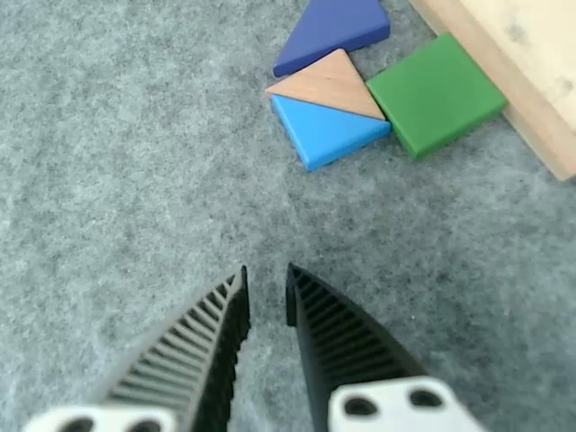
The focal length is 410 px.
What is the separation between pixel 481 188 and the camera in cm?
14.5

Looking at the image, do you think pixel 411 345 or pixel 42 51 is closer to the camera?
pixel 411 345

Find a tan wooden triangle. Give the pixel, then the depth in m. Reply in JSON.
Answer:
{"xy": [328, 85], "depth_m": 0.154}

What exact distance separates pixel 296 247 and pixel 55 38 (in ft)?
0.500

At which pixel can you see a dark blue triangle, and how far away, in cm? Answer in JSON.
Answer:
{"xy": [333, 27], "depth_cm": 15.9}

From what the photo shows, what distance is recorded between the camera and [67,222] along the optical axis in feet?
0.551

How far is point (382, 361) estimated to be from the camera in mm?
86

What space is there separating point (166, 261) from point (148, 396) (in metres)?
0.083

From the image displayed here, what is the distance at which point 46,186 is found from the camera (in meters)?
0.174

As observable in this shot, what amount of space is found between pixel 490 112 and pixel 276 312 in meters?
0.102

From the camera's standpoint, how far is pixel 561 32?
0.473 feet

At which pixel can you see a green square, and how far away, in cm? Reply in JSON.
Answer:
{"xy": [434, 93], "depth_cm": 14.5}

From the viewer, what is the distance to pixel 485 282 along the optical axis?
13.9 centimetres

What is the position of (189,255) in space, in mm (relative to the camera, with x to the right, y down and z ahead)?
(-34, 17, 157)

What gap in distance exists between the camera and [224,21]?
0.178 meters

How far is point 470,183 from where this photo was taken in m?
0.146

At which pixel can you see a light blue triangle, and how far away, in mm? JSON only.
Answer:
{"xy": [324, 130], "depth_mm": 150}

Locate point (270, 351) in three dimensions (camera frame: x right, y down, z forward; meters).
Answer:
(-0.003, 0.049, 0.144)

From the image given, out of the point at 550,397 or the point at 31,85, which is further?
the point at 31,85

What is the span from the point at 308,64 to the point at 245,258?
0.080 metres
